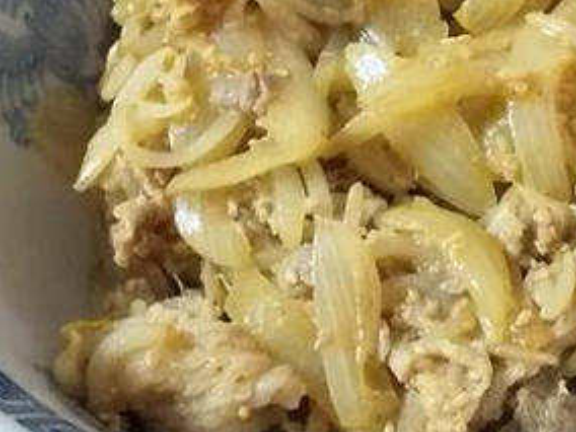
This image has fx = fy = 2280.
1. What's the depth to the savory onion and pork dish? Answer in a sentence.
From the look of it, the savory onion and pork dish is 39.3 cm from the camera.
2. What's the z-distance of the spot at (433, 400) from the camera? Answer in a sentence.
Relative to the camera, the spot at (433, 400) sits at a depth of 36.5 cm.
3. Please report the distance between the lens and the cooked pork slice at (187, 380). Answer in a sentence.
The distance between the lens and the cooked pork slice at (187, 380) is 36.7 cm.
